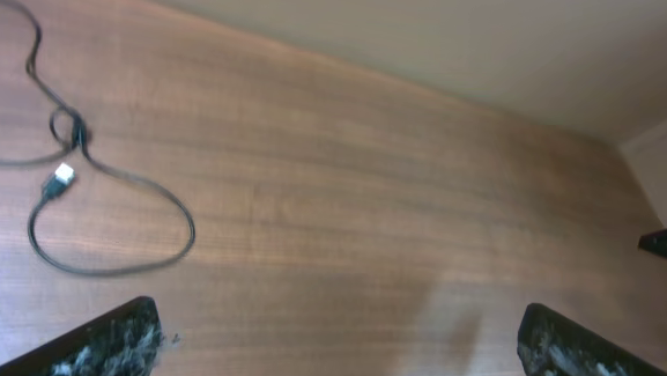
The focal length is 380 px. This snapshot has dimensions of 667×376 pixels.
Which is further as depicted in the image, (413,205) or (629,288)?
(629,288)

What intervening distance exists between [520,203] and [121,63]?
65.4 cm

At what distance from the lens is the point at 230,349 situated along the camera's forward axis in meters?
0.36

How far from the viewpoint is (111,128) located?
1.385ft

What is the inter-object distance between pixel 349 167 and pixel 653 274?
26.59 inches

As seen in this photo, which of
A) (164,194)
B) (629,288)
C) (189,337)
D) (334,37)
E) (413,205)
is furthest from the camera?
(629,288)

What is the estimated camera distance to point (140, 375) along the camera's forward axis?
0.289 ft

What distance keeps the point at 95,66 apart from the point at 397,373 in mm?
502

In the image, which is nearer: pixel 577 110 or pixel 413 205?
pixel 413 205

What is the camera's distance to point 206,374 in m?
0.34

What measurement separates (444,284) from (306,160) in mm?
250

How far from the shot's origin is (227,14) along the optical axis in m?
0.58

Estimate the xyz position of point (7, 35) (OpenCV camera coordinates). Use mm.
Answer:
(-367, -172, 428)

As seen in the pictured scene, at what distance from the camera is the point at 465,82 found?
2.386ft

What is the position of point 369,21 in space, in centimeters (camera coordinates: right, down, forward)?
(5.8, -26.9, 60.0)

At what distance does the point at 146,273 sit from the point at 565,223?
0.69m

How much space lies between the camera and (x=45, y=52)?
436mm

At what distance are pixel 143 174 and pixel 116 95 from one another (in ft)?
0.37

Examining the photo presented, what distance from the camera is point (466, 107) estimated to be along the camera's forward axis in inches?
29.23

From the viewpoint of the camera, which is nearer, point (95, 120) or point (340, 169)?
point (95, 120)

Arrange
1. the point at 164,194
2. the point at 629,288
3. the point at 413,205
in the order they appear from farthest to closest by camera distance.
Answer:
1. the point at 629,288
2. the point at 413,205
3. the point at 164,194

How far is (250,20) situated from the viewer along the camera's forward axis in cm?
58.7

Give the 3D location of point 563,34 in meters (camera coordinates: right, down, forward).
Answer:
(0.404, -0.270, 0.640)
